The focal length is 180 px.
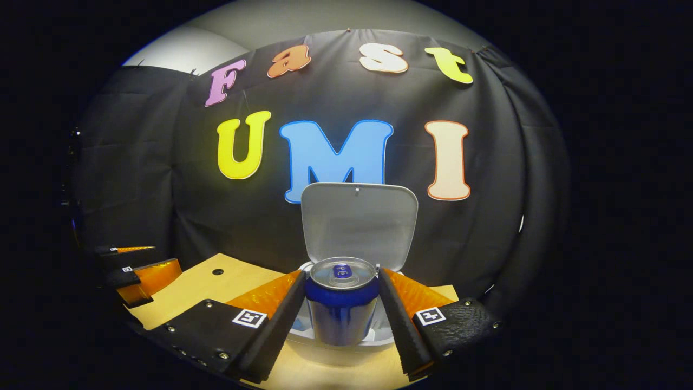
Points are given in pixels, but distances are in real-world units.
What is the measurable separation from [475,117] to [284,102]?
692mm

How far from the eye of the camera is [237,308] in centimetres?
6.3

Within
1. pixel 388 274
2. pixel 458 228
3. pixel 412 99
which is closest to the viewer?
pixel 388 274

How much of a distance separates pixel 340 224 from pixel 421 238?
36.6 centimetres

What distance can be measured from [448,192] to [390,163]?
218 mm

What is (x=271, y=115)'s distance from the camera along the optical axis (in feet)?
1.72

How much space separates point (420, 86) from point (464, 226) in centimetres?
57.1

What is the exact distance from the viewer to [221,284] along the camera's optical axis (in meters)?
0.46

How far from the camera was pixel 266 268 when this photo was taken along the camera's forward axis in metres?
0.65

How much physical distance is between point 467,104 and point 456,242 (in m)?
0.57

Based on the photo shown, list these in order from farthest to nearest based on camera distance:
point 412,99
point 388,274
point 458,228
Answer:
point 458,228 → point 412,99 → point 388,274

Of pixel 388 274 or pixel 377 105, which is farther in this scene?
pixel 377 105

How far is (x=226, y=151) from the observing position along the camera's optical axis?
56.3cm

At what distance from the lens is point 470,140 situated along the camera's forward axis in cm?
43.9

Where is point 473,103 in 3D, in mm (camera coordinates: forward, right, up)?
(402, 475, 400)

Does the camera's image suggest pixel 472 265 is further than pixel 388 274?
Yes

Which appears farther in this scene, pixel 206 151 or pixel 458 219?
pixel 206 151

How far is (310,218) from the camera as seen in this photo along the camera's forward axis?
0.30m

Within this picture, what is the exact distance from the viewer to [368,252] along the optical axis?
12.16 inches

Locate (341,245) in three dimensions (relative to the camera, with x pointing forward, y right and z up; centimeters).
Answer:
(31.2, -0.5, -9.7)

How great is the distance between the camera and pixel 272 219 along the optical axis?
0.59 m

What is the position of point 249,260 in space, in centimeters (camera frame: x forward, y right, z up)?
(65.1, -42.2, -30.9)

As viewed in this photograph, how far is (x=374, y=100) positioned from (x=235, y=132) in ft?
1.79
